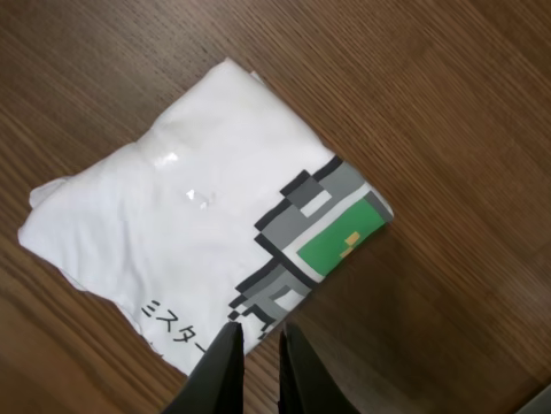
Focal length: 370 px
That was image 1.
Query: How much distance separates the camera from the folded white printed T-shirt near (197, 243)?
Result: approx. 8.7 in
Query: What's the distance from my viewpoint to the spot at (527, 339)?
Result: approx. 11.1 in
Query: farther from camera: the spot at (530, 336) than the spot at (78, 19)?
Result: yes
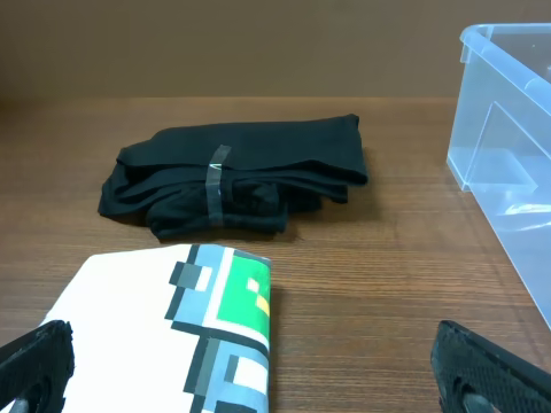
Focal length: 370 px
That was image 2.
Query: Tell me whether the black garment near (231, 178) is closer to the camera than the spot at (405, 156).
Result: yes
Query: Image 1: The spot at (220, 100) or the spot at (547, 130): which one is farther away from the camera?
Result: the spot at (547, 130)
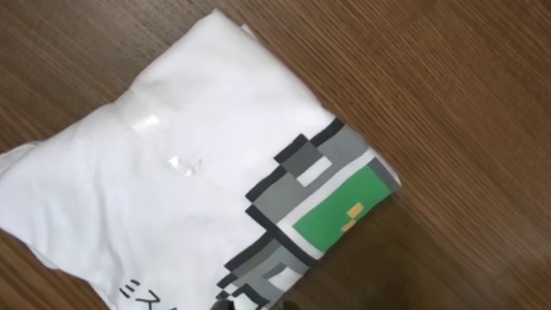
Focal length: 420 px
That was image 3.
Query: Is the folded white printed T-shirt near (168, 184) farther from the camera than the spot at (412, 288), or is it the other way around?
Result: the spot at (412, 288)
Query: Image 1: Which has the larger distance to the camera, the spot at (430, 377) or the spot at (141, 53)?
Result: the spot at (430, 377)
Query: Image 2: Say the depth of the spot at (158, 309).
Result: approx. 9.0 in
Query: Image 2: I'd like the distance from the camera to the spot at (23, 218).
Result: approx. 14.1 in
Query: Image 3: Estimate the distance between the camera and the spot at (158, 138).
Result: approx. 8.4 in
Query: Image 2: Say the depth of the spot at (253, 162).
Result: approx. 13.6 in
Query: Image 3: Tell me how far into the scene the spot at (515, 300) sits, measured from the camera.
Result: approx. 10.9 in
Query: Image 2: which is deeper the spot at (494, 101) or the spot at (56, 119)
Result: the spot at (56, 119)
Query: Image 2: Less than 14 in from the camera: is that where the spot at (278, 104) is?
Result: no
